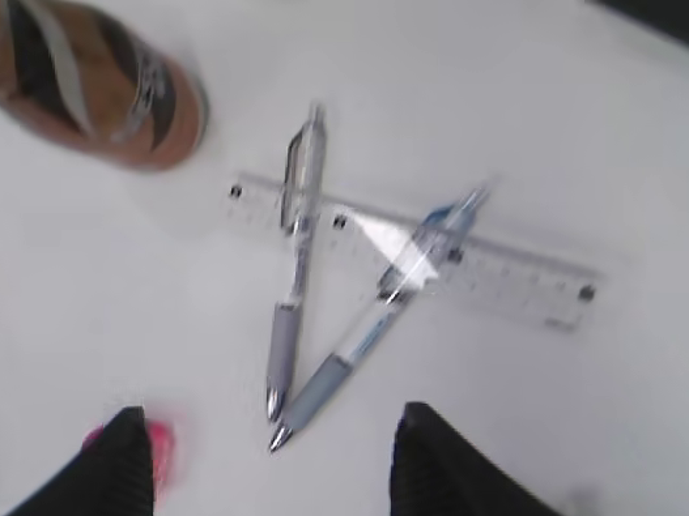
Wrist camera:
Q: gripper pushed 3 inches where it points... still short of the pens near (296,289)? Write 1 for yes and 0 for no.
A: 1
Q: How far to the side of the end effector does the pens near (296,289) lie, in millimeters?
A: Roughly 15 millimeters to the right for the pens near (296,289).
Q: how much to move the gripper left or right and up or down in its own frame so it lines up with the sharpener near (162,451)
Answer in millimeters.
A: To center the sharpener near (162,451) on the tool axis, the gripper moves 47 millimeters to the left and 122 millimeters down.
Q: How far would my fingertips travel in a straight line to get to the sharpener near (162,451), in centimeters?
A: 19.7 centimeters in a straight line.
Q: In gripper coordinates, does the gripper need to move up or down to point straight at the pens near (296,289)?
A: For pointing at the pens near (296,289), the required vertical shift in gripper coordinates is down.
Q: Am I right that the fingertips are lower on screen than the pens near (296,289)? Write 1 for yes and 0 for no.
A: 1.
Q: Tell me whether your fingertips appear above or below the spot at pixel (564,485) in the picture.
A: In the picture, the fingertips are above the spot at pixel (564,485).
